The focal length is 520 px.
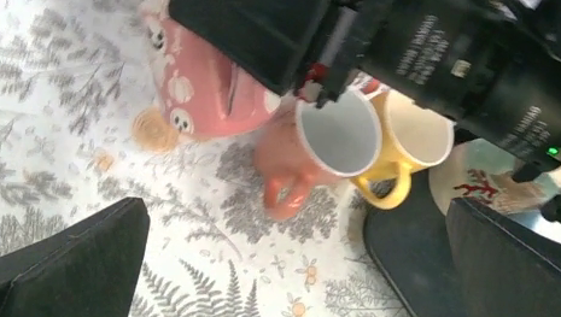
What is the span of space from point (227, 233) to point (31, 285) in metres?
0.362

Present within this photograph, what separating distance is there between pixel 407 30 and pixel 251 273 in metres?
0.286

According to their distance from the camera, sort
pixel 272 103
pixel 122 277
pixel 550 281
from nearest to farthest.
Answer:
pixel 550 281, pixel 122 277, pixel 272 103

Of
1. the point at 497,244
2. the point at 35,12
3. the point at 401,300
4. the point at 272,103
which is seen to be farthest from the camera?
the point at 401,300

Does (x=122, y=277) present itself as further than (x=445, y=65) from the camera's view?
No

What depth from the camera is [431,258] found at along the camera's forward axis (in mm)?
556

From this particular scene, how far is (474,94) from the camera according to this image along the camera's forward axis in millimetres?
225

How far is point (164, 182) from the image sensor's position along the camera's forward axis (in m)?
0.432

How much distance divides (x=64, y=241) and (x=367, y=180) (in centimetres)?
41.6

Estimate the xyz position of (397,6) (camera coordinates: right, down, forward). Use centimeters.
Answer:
(5.1, -6.6, 22.0)

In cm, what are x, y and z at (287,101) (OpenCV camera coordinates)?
(0.6, -4.6, 41.6)

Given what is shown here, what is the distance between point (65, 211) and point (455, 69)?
0.976ft

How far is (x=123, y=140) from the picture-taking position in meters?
0.425

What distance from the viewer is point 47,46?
414mm

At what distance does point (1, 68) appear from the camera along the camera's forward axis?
393 mm

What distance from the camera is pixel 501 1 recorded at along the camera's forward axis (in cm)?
22.2

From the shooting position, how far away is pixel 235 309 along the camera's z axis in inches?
17.12

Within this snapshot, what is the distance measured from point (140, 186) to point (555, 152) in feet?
1.008

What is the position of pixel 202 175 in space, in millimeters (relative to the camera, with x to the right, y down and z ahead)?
(-67, 14, 451)

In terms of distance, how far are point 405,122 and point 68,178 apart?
28.4 centimetres

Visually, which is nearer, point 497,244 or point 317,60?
point 497,244

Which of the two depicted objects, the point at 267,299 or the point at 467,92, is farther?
the point at 267,299

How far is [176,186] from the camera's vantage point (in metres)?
0.437
